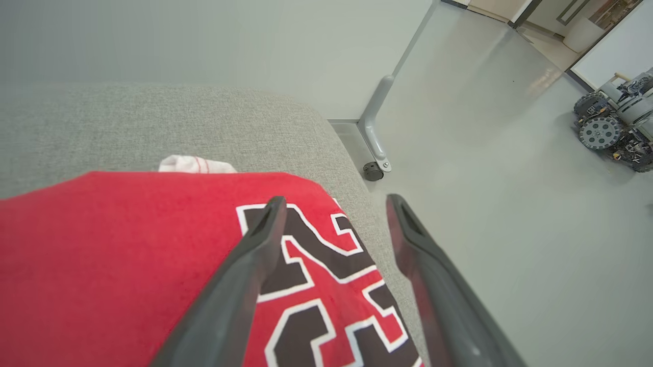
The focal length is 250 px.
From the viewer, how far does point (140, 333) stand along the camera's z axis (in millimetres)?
87

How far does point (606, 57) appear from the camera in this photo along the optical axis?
2315 mm

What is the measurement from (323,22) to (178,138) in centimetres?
43.4

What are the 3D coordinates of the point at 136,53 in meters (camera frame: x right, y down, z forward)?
(-0.344, -0.232, 0.439)

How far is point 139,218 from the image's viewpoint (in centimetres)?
10.6

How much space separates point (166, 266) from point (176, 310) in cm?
1.8

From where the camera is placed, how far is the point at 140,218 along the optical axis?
106mm

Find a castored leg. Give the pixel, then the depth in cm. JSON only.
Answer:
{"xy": [372, 136], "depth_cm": 77.1}

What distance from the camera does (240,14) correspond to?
1.480 feet

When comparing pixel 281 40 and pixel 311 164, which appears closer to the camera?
pixel 311 164

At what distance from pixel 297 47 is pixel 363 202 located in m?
0.433

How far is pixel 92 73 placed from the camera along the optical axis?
0.437 metres

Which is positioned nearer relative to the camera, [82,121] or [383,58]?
[82,121]

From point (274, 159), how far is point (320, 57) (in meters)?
0.429

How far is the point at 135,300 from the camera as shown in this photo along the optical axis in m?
0.091

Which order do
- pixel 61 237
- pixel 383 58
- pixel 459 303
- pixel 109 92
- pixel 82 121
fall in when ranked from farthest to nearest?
pixel 383 58 → pixel 109 92 → pixel 82 121 → pixel 61 237 → pixel 459 303

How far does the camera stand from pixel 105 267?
9.2 cm

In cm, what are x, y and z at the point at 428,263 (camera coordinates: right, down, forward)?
(3.0, 2.4, 7.3)
